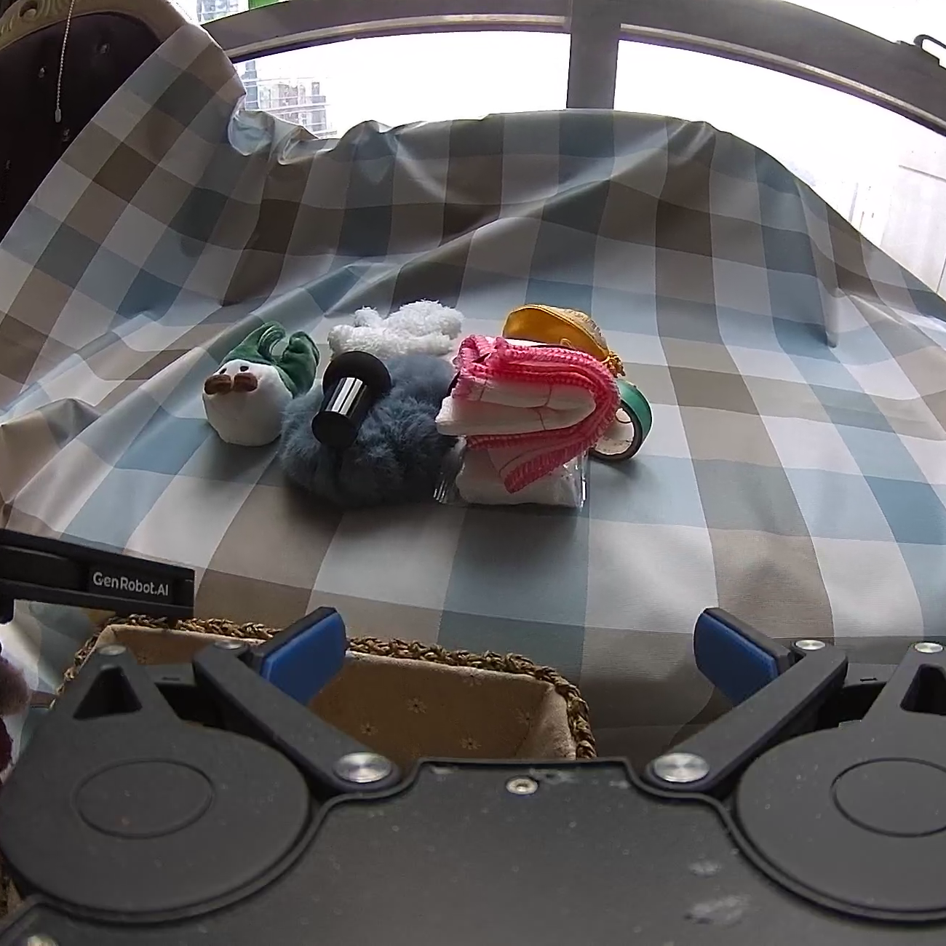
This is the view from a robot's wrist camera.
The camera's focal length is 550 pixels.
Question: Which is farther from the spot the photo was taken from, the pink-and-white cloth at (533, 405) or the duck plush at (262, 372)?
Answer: The duck plush.

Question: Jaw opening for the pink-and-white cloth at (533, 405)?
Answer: Approximately 0.071 metres.

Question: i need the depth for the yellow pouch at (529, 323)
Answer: Approximately 0.314 metres.

